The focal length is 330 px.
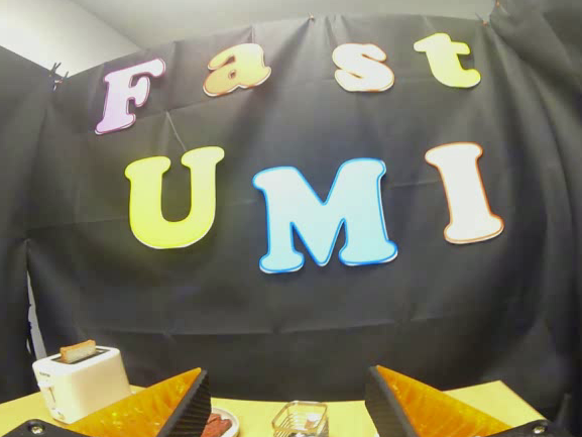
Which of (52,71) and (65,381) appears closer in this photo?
(65,381)

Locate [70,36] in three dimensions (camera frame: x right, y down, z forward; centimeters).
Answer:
(-166.8, -165.4, 172.1)

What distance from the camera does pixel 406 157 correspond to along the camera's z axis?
0.833 meters

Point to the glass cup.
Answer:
(301, 432)

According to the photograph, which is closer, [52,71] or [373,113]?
[373,113]

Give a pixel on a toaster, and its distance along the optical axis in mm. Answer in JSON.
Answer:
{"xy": [81, 381], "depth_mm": 461}

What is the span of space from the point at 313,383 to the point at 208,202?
610mm

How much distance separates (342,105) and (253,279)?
0.609 metres

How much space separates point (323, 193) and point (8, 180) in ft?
3.829

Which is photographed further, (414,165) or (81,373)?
(414,165)

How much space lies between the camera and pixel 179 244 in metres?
0.863

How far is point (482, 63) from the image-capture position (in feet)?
2.872

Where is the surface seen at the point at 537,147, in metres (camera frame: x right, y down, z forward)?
(0.697, -0.248, 0.733)

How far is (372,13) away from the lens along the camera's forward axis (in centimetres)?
101.0

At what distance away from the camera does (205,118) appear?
96.3cm

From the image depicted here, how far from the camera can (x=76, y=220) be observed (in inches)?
37.19

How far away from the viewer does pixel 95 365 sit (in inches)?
20.47

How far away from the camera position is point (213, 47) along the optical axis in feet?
3.479

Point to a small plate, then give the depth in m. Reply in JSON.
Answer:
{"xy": [219, 430], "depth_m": 0.462}

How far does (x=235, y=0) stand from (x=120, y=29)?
111.7 centimetres
